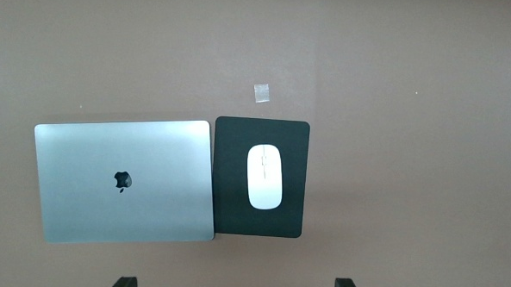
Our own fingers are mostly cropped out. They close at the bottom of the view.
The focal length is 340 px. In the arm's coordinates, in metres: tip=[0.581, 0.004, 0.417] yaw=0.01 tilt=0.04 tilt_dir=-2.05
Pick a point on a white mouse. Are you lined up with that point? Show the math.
White mouse: at (264, 176)
Where the gripper would land: (257, 164)
Error right in the image ≈ 0.014 m
Error up in the image ≈ -0.020 m
Image right, in the arm's axes = (cos(yaw), sin(yaw)) = (cos(0.01), sin(0.01)) = (1.000, 0.010)
Image up, in the arm's axes = (-sin(yaw), cos(yaw)) = (-0.010, 1.000)
Move = error right · image right + error up · image up = 0.014 · (1.000, 0.010) + (-0.020) · (-0.010, 1.000) = (0.014, -0.020) m
New position = tip + move = (0.581, 0.004) + (0.014, -0.020) = (0.595, -0.016) m
Distance to move = √(0.014² + (-0.020)²) = 0.024 m
Lined up (within 0.02 m)? 0.024 ≥ 0.02, so no
